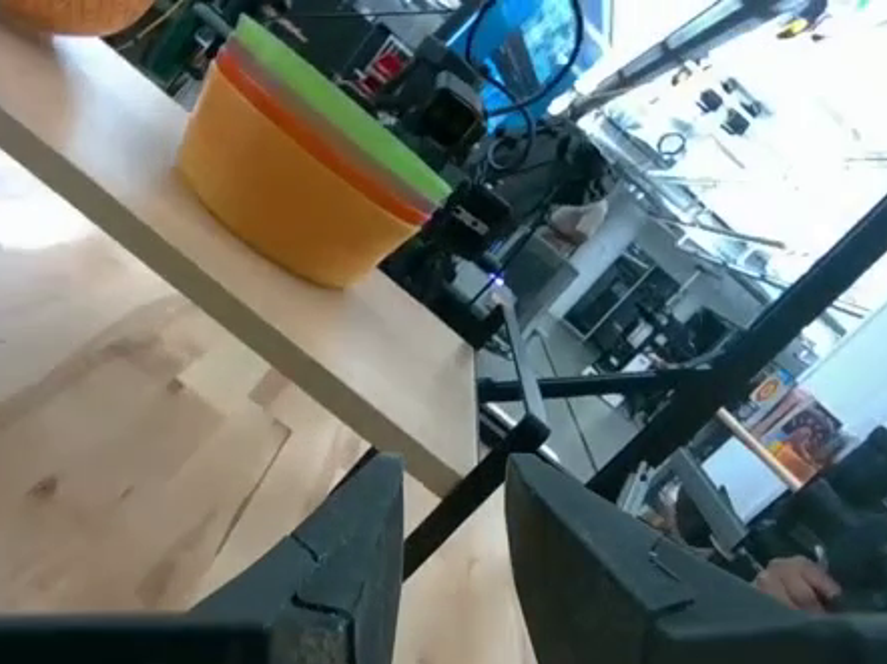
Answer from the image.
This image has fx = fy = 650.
To face the round bowl at (348, 163) head-on, the hand should translate 2.9 cm left and 4.4 cm up.
